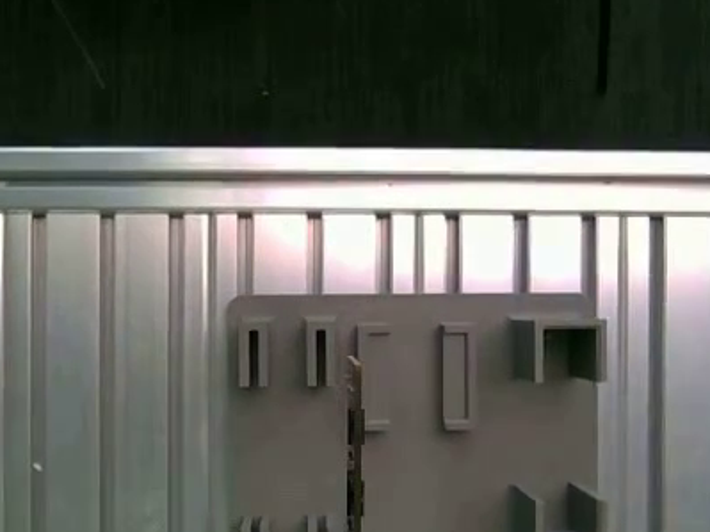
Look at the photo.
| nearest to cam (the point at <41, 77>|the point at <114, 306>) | the point at <114, 306> |
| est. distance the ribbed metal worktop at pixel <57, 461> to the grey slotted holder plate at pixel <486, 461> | 0.244 meters |
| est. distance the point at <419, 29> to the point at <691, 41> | 0.482 meters |
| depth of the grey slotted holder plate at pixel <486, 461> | 0.398 meters |
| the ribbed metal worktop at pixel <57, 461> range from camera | 0.385 meters |
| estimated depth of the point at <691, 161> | 0.424 meters |
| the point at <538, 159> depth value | 0.417 meters |
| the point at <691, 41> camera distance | 1.299 meters |
